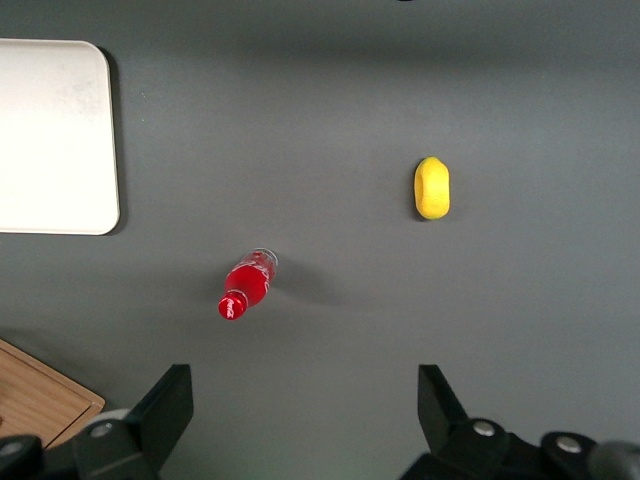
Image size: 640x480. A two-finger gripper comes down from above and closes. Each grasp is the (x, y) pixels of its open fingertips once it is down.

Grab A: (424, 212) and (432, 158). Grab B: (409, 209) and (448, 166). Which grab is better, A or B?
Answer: B

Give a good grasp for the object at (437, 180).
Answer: [[406, 203], [452, 176]]

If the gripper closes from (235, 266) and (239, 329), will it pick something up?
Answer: Yes

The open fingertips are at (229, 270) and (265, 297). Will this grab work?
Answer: No

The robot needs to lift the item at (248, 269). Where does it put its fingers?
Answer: [[221, 282], [258, 307]]

